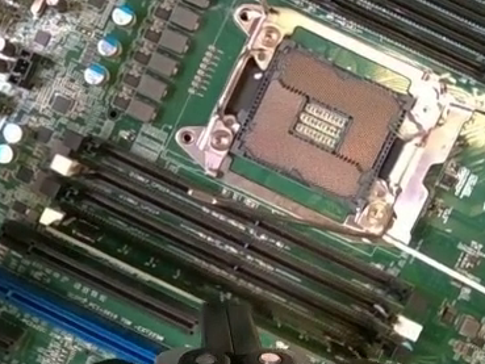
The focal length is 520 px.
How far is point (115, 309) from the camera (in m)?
0.218
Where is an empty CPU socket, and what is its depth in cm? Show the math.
Pixel: (320, 122)
Opposite edges: (256, 94), (385, 154)
Size in the image = √((385 − 256)² + (154 − 94)²) = 142 px
True size ≈ 5.8 cm
Distance = focal length × true size / size in the image = 520 × 5.8 / 142 = 21.2 cm
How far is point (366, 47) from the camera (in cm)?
21.2
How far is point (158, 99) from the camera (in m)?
0.209
